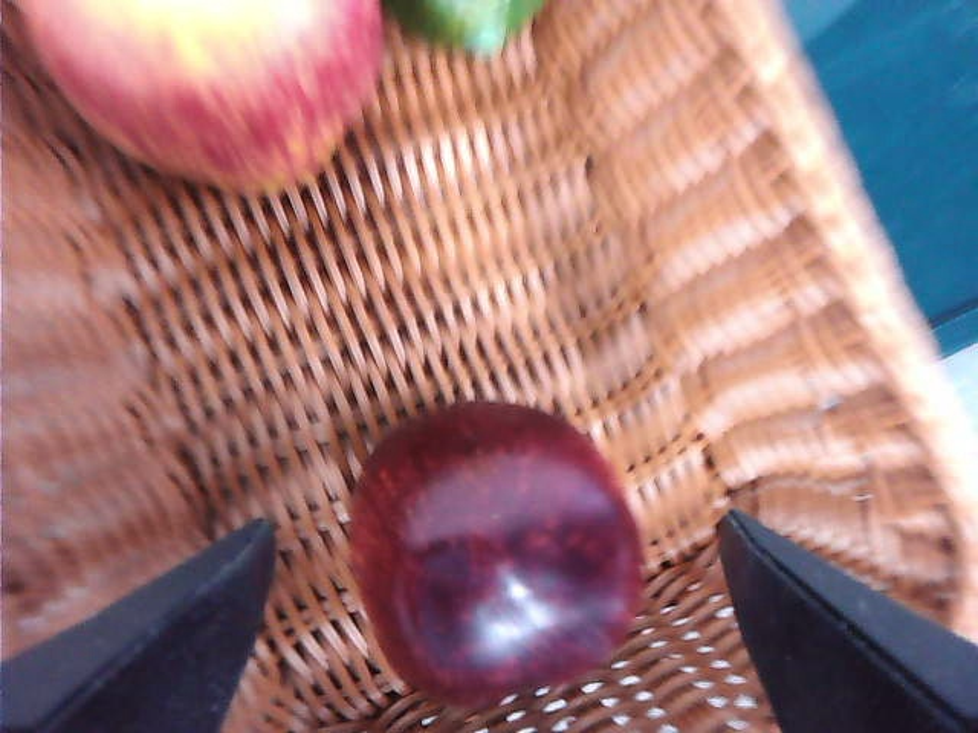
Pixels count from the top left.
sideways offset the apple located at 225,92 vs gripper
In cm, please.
left: 5 centimetres

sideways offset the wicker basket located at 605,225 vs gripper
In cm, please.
right: 3 centimetres

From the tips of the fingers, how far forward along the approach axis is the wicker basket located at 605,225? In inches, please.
roughly 4 inches

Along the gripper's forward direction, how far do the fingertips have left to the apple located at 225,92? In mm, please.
roughly 37 millimetres

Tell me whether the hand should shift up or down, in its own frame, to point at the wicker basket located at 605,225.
up

